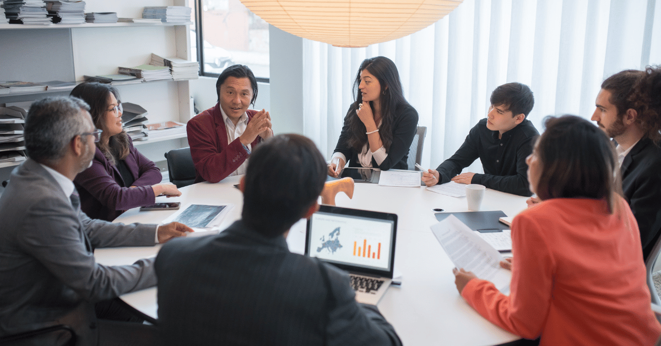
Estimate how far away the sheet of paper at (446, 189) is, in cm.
229.1
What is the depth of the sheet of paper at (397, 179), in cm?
244.1
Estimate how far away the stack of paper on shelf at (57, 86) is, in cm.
328.4
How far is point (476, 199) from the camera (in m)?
1.974
